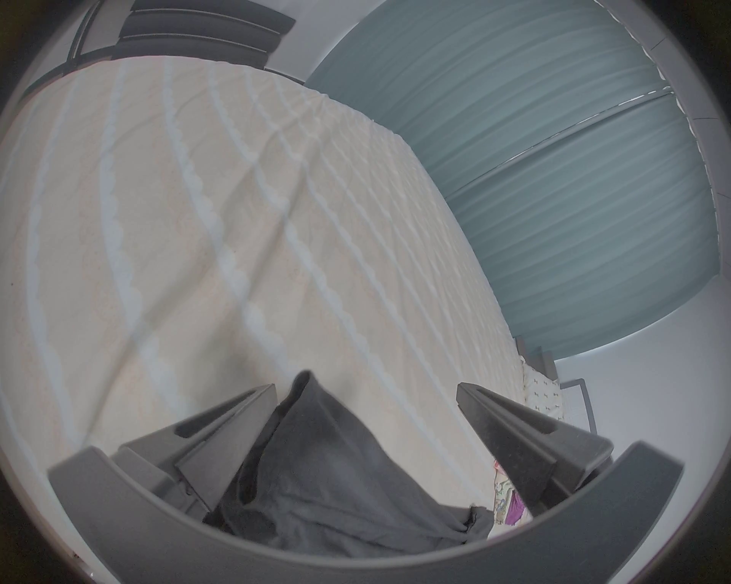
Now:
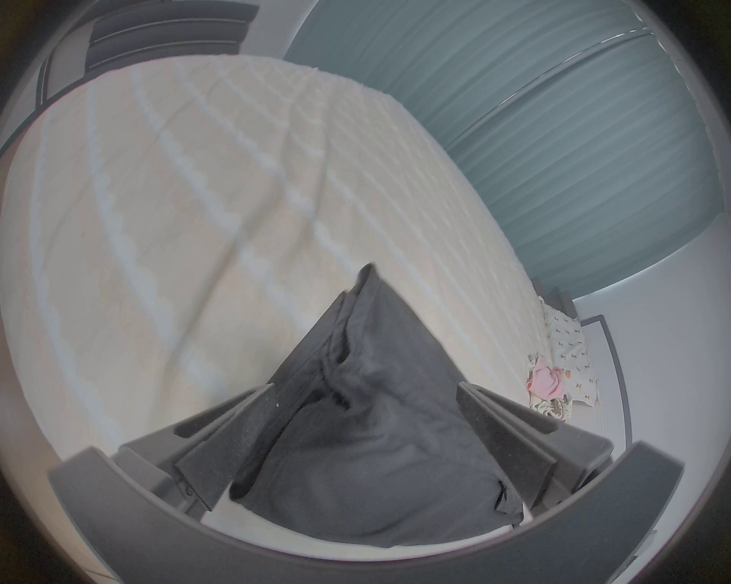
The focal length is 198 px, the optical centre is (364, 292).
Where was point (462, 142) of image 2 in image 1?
[464, 194]
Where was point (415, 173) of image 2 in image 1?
[407, 228]
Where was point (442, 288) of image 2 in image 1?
[409, 381]
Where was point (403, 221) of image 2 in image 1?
[376, 295]
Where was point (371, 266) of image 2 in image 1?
[315, 367]
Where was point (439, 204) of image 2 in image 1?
[428, 267]
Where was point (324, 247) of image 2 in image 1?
[252, 343]
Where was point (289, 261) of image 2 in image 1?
[199, 365]
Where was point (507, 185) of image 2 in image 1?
[502, 242]
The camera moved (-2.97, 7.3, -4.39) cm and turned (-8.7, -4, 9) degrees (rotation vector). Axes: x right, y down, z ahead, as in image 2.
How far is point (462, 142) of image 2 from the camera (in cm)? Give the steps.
Match in image 1: (464, 194)
Lens distortion: too large to triangulate
Depth ≈ 107.1 cm
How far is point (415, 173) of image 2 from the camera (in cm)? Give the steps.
Match in image 1: (407, 228)
Lens distortion: too large to triangulate
Depth ≈ 42.8 cm
